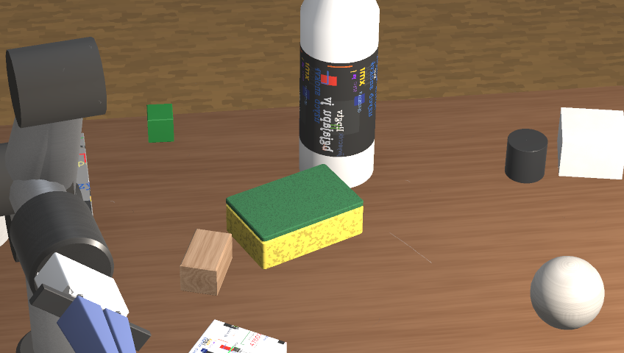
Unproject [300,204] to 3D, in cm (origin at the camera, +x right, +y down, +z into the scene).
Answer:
(-1.1, 2.7, 173.7)

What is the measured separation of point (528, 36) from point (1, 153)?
211.3 cm

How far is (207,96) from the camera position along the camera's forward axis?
3220 millimetres

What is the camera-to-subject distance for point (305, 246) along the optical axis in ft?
5.682

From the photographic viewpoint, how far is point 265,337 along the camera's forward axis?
5.256 ft

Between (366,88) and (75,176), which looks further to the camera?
(366,88)

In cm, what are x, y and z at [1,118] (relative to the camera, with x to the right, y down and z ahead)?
(-53.8, -10.1, 315.9)

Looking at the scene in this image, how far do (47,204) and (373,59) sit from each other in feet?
1.677

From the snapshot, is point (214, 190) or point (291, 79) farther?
point (291, 79)

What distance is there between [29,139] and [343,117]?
510mm

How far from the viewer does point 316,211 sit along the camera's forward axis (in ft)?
5.674

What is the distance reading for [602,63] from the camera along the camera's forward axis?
3.322m

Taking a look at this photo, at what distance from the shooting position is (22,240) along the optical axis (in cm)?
132.3

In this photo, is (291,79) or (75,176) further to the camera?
(291,79)

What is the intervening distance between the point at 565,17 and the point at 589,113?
1.617m

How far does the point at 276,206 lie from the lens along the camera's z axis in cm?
173.5

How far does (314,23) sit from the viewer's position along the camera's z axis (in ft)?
5.648
